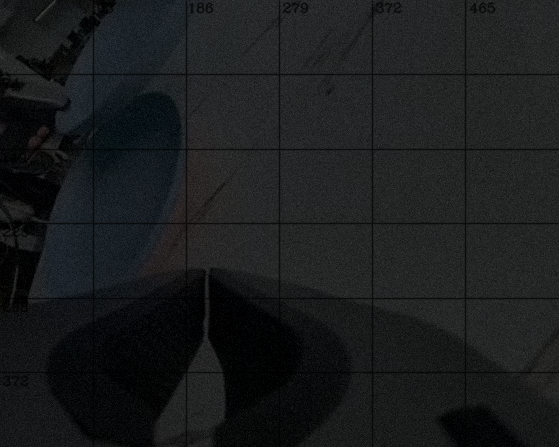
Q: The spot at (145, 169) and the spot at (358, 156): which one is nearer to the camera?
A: the spot at (358, 156)
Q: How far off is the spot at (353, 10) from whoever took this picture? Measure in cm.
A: 18.8 cm
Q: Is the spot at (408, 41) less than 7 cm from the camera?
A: no
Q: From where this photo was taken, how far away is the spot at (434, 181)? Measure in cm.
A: 13.6 cm
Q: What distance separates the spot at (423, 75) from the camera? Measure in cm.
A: 14.9 cm
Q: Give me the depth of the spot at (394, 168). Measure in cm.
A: 14.7 cm
